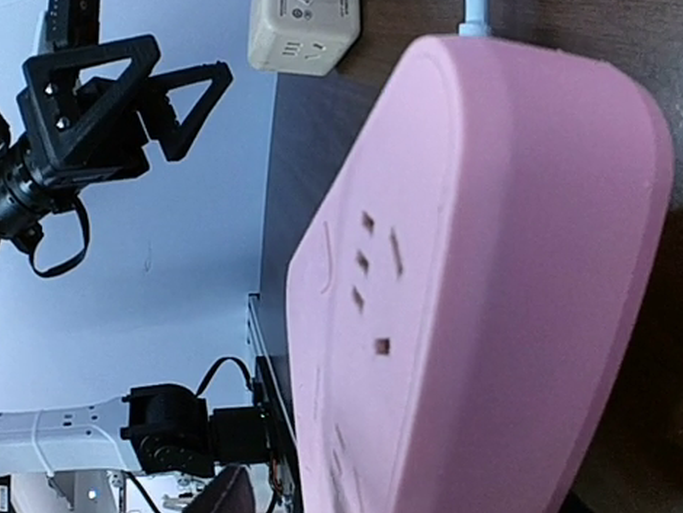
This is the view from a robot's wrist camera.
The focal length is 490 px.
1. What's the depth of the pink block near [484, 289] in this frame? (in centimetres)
Approx. 5.1 centimetres
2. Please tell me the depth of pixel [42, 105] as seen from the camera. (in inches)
Approx. 8.7 inches
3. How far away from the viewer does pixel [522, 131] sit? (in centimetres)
Approx. 4.6 centimetres
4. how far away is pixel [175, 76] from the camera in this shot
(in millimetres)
Approx. 317 millimetres
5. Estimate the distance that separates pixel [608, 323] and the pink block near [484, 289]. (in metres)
Approx. 0.018 metres
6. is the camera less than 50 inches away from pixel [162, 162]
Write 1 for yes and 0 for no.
1
